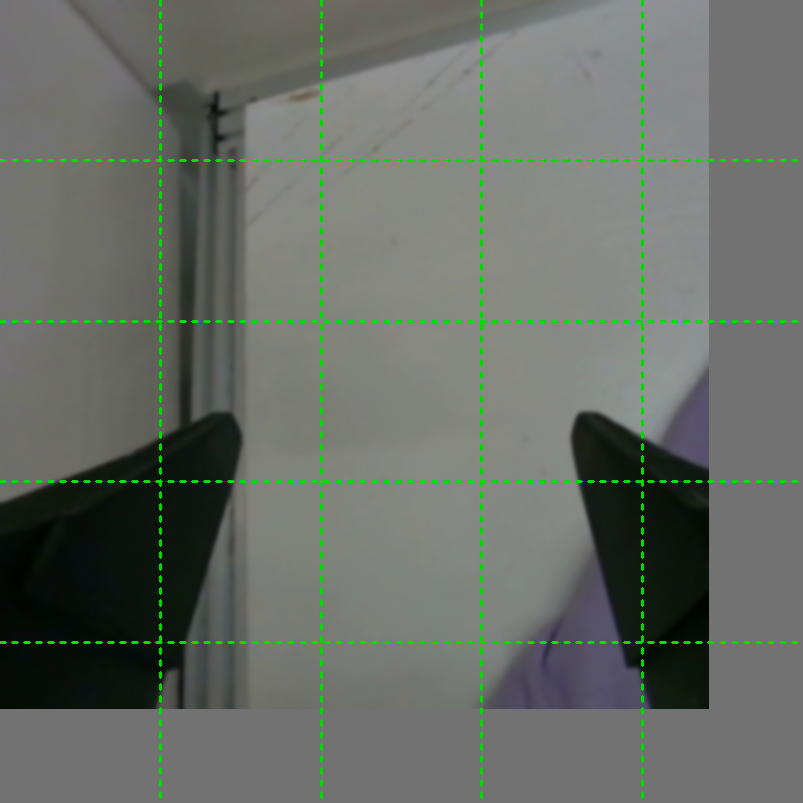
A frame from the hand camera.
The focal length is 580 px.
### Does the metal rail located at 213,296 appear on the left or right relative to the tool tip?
Left.

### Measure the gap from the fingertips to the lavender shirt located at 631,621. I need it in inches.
Approx. 2.7 inches.

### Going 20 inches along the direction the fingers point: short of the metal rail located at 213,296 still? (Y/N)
N.

